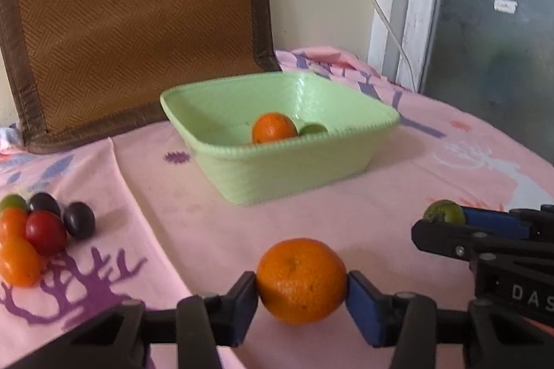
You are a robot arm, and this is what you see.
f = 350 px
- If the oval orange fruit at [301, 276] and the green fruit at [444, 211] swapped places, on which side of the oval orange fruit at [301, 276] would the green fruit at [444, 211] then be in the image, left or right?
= left
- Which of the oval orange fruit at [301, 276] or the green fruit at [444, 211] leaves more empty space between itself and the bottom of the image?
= the green fruit
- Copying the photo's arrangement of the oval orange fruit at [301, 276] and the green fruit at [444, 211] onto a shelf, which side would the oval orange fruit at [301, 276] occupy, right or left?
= left
